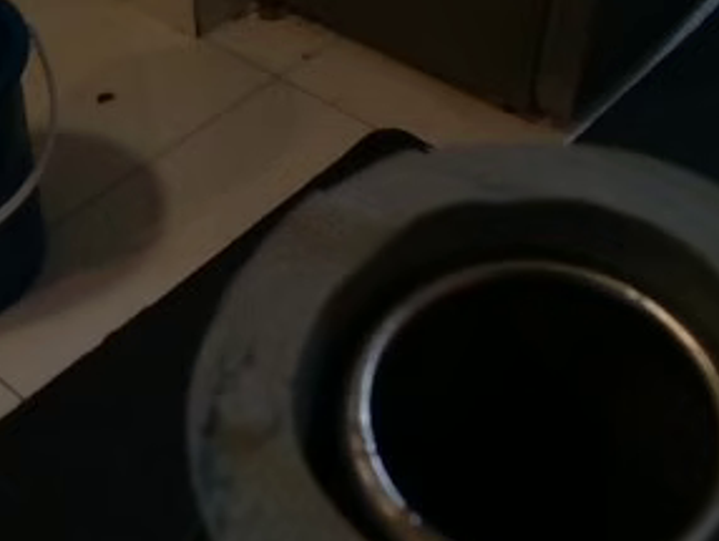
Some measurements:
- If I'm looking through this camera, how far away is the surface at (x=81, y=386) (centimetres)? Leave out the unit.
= 89
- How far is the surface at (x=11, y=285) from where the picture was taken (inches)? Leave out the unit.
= 37
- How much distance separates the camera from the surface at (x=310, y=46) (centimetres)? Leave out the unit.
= 126
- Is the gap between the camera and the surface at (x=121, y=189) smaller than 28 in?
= no
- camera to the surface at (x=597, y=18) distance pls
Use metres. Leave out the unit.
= 1.06
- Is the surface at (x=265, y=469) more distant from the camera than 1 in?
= yes
